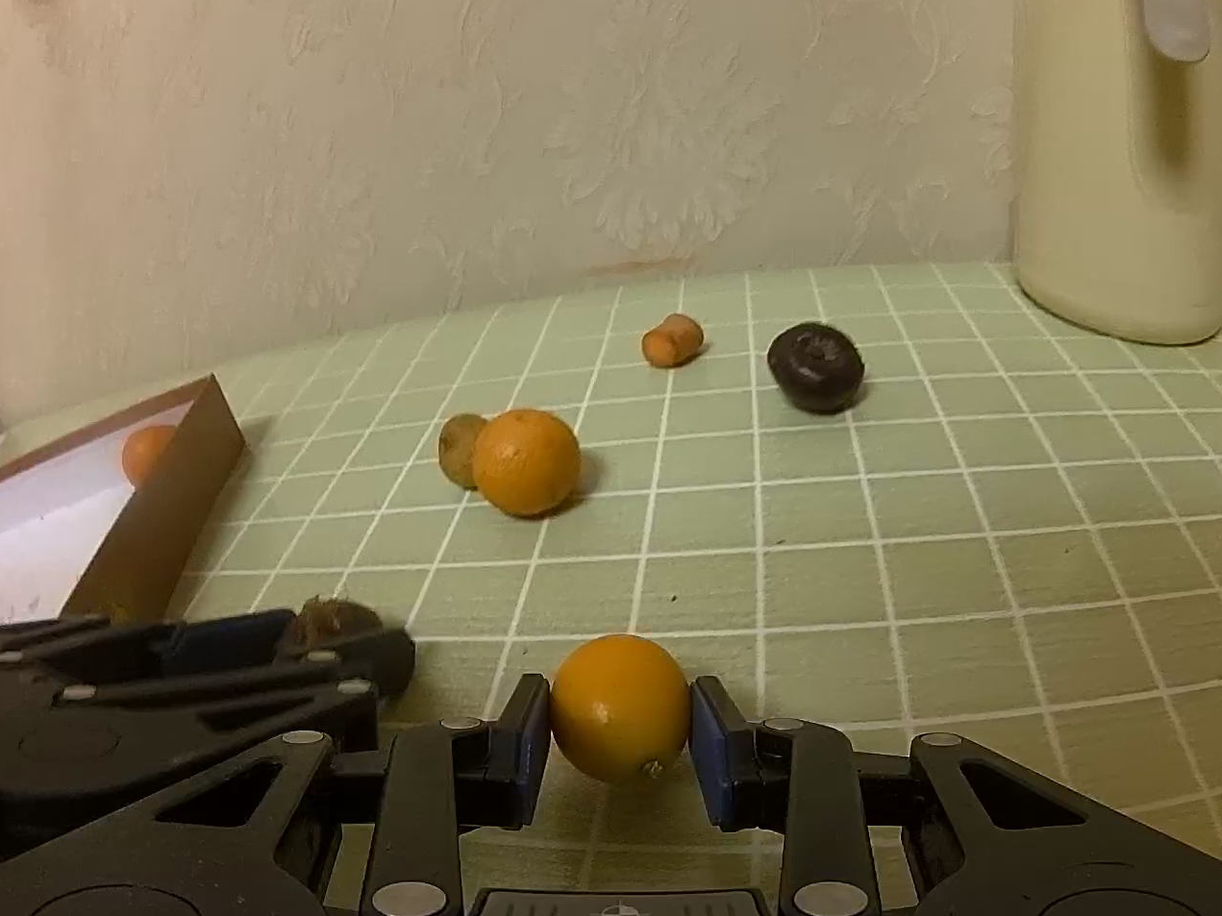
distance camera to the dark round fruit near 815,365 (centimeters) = 27.1
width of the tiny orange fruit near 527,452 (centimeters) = 3.8
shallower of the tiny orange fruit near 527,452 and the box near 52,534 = tiny orange fruit
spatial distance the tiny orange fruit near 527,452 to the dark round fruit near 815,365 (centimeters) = 11.8
